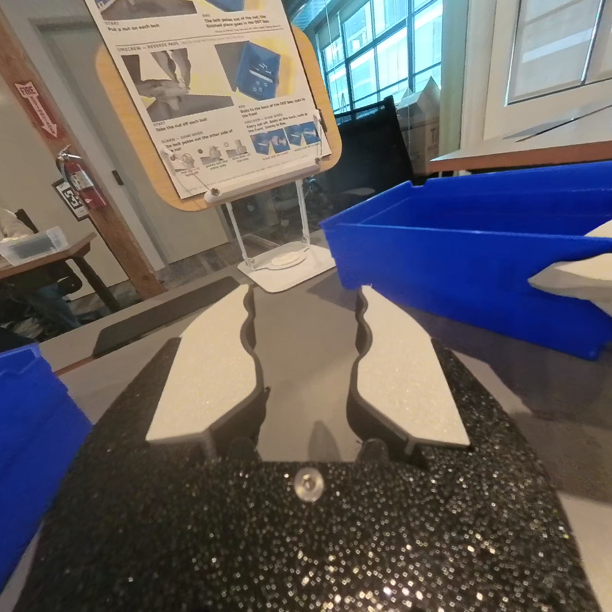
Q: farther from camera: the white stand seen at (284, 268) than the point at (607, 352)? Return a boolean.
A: True
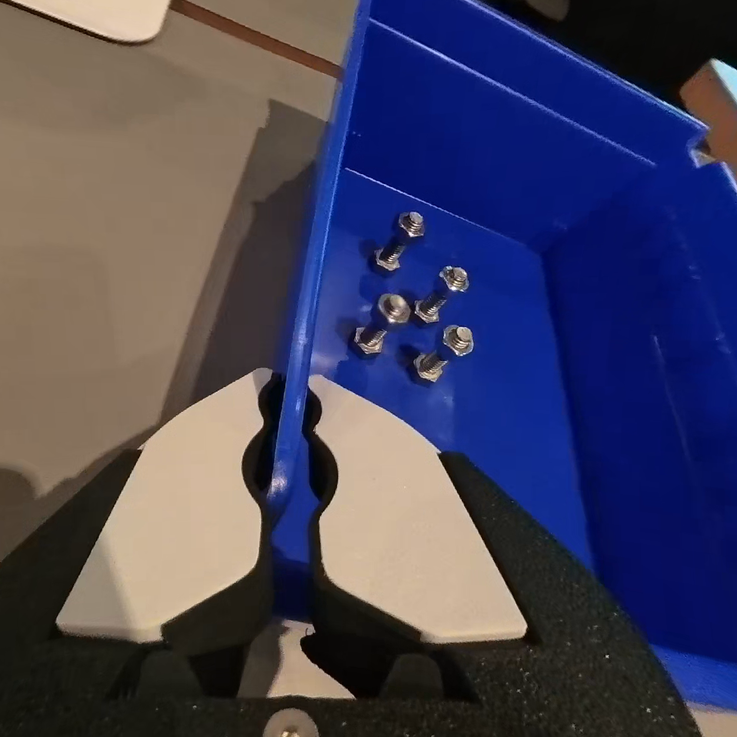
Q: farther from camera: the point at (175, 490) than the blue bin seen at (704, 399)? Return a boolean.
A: False
